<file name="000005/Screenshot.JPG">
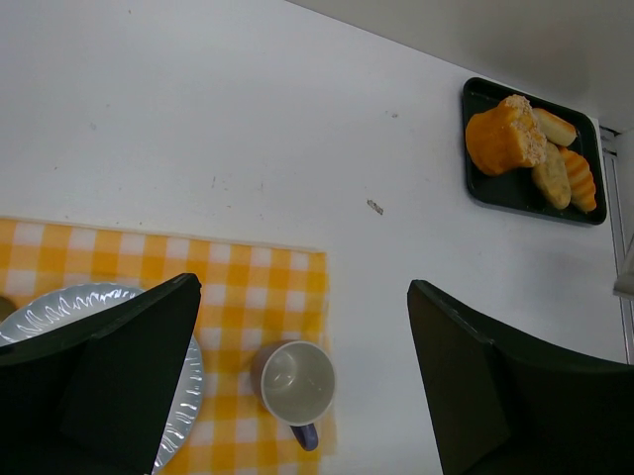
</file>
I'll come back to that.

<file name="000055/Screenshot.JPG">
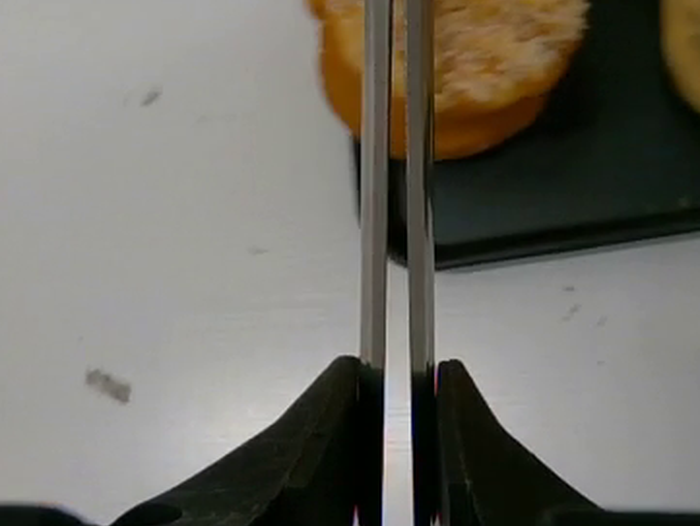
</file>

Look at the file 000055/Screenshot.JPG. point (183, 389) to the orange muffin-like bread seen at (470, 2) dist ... 25.0 centimetres
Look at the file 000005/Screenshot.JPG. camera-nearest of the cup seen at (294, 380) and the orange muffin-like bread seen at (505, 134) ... the cup
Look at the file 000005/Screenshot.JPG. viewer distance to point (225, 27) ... 55.4 centimetres
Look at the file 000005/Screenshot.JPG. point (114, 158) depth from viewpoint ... 46.4 centimetres
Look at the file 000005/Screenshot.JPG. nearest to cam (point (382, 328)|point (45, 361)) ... point (45, 361)
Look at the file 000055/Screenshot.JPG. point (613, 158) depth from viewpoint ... 36.2 centimetres
